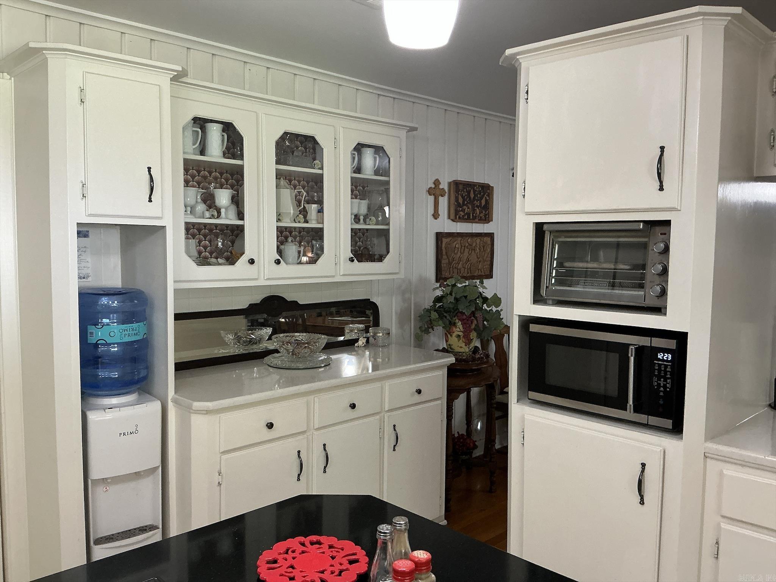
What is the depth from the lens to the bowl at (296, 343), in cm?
317.5
